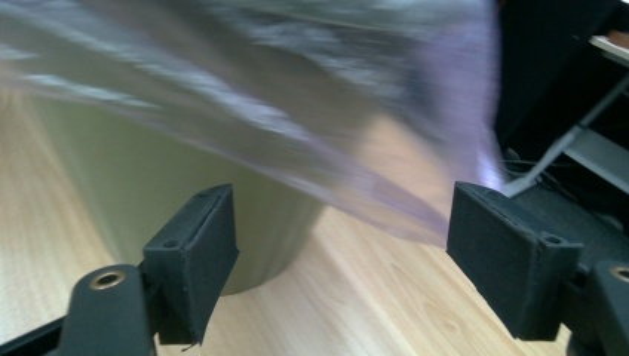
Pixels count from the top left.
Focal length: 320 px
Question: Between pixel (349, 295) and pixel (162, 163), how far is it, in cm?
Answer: I get 16.8 cm.

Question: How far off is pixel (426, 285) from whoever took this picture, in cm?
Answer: Roughly 26.8 cm from the viewpoint.

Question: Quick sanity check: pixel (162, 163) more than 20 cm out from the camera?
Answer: no

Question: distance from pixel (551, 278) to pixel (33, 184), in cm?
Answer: The distance is about 31.1 cm.

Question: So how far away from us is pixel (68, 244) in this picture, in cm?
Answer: The depth is 21.3 cm.

